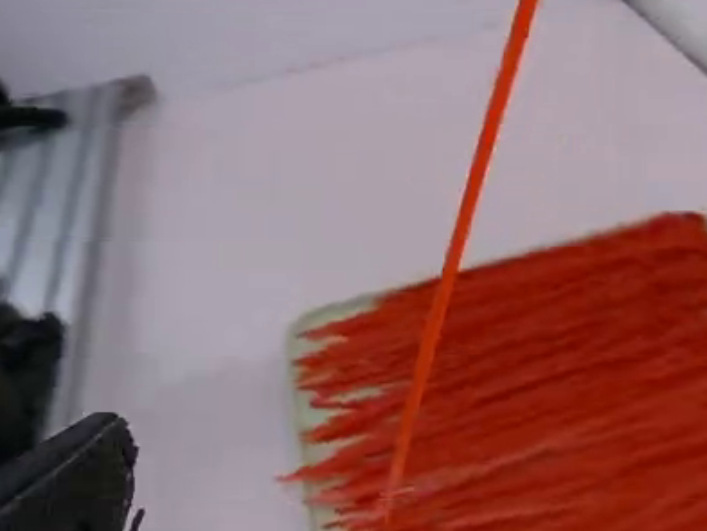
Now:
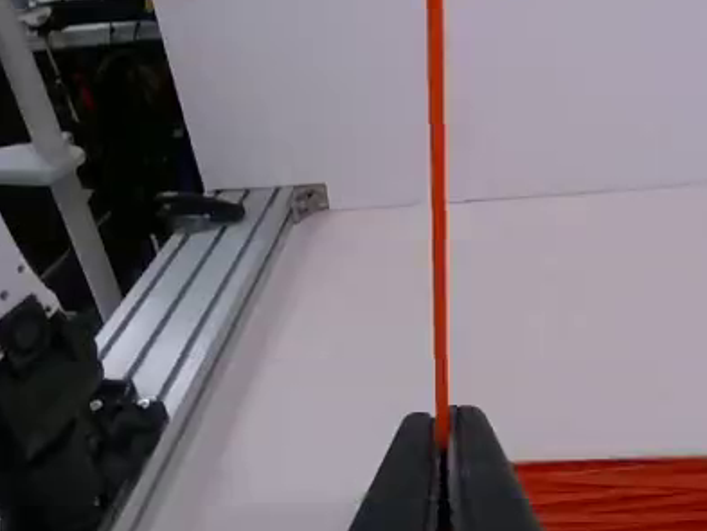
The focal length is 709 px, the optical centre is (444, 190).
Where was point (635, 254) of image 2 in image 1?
[470, 91]
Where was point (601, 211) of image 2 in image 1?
[430, 57]
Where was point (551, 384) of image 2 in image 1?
[424, 215]
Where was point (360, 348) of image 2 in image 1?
[237, 222]
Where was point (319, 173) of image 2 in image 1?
[136, 63]
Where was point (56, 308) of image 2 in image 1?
out of view
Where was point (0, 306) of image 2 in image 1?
out of view
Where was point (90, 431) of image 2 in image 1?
out of view
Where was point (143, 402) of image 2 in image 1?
[32, 316]
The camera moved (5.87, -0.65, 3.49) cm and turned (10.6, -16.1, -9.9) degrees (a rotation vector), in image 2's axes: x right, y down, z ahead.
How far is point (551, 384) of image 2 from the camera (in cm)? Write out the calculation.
Match in image 1: (424, 215)
Lens distortion: small
Without the rotation = (424, 215) rotated by (-10.6, 16.1, 9.9) degrees = (613, 366)
Parallax in x = 613 - 551 = 62 px
Pixels from centre = 613 - 444 = 169 px
Depth = (focal length × move right - pixels from centre × move ahead) / parallax = (709 × 5.87 - 169 × 3.49) / 62 = (4161.83 - 589.81) / 62 = 3572.02 / 62 = 57.6 cm
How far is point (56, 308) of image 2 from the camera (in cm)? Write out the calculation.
Match in image 1: out of view, so can't triangulate
Estimated depth ≈ 40.8 cm
